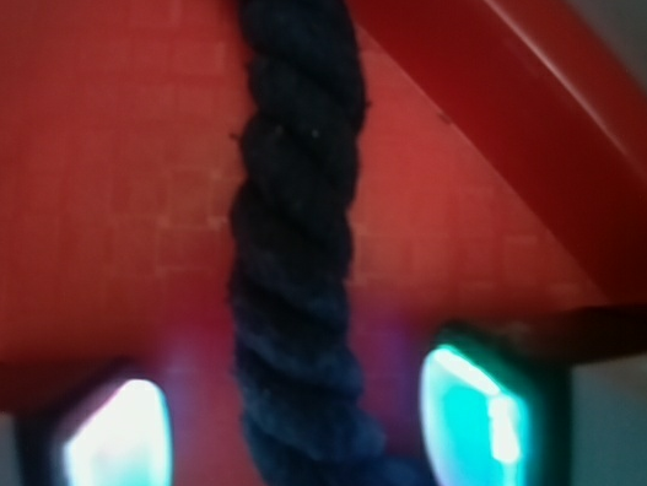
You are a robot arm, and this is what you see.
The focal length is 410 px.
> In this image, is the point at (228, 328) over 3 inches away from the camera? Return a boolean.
False
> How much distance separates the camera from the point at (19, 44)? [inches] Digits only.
2.4
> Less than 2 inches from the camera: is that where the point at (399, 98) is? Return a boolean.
False
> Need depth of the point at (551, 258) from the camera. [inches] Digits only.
2.7
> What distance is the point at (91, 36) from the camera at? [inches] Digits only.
2.4
